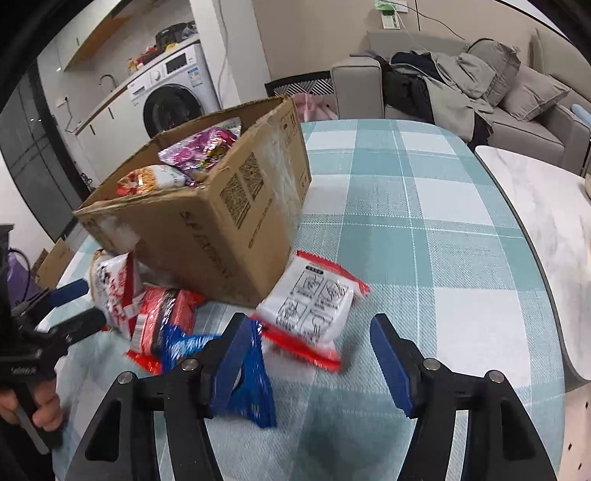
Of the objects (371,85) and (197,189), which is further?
(371,85)

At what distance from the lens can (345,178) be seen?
256mm

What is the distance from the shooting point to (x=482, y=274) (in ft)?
0.45

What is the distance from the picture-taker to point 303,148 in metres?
0.22

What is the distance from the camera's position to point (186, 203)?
0.10 metres

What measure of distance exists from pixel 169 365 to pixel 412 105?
3.174ft

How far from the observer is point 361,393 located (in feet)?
0.35

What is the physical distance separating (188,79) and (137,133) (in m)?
0.73

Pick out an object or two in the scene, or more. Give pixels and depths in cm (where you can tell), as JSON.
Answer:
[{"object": "white marble side table", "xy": [550, 225]}, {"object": "red packet", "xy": [160, 314], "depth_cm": 14.3}, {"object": "round table", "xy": [434, 225], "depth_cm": 18.1}, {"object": "blurred blue cookie packet", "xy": [257, 383], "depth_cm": 10.5}, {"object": "box", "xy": [207, 209], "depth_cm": 9.6}]

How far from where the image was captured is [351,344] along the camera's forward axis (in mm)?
130

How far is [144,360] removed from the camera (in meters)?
0.13

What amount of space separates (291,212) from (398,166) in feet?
0.52

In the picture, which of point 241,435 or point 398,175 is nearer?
point 241,435

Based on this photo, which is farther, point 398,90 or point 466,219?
point 398,90

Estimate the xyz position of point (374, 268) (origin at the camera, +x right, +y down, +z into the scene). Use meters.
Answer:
(0.057, 0.020, 0.165)

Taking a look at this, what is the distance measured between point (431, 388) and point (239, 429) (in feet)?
0.37

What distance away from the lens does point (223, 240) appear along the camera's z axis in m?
0.11

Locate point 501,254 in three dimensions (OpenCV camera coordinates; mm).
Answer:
(173, 7, 143)
